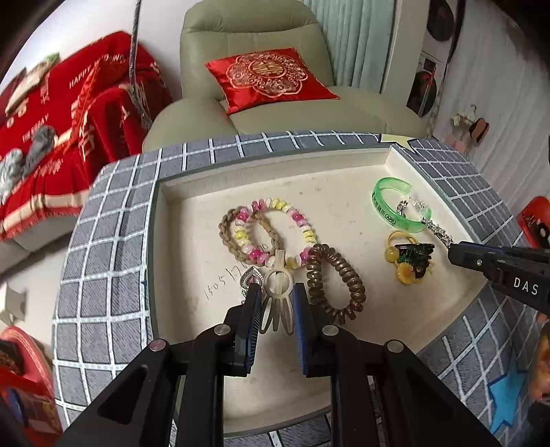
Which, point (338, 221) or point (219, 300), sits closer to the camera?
point (219, 300)

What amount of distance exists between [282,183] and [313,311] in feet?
0.519

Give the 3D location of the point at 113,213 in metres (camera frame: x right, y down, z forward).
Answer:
(-0.192, -0.025, 0.194)

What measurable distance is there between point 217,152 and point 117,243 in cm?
17.6

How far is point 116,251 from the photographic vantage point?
167 mm

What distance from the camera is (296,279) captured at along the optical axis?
15.8cm

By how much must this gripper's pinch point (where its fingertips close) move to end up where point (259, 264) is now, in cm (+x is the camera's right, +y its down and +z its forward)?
(-1.3, -1.3, 2.6)

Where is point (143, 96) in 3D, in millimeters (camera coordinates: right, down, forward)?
(-619, -638, 676)

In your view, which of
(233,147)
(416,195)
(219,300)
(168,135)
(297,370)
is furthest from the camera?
(168,135)

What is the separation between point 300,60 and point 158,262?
0.999 metres

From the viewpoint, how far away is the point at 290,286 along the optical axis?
13.4 cm

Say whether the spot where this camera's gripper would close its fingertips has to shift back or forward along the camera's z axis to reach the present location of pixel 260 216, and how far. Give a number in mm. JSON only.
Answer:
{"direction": "forward", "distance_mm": 55}

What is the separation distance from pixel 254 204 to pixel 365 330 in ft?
0.452

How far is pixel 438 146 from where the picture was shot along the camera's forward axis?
35.0 cm

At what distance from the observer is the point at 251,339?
0.078 meters

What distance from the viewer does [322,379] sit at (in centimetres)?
11.5

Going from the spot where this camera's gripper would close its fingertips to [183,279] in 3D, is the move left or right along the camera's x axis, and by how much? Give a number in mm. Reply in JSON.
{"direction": "left", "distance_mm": 74}

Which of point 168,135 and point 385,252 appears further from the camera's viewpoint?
point 168,135

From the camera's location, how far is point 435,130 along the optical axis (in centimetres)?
164.3

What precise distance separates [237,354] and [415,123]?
2.855ft

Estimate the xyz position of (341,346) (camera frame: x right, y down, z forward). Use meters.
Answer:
(0.024, 0.042, 0.070)

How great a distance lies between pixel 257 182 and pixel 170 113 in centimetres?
50.8

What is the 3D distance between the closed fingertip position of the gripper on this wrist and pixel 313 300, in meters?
0.028

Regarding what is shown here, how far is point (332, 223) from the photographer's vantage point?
19.3 centimetres

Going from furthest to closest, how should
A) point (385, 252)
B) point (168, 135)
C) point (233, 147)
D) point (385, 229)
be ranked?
point (168, 135) > point (233, 147) > point (385, 229) > point (385, 252)

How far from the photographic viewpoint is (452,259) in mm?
144
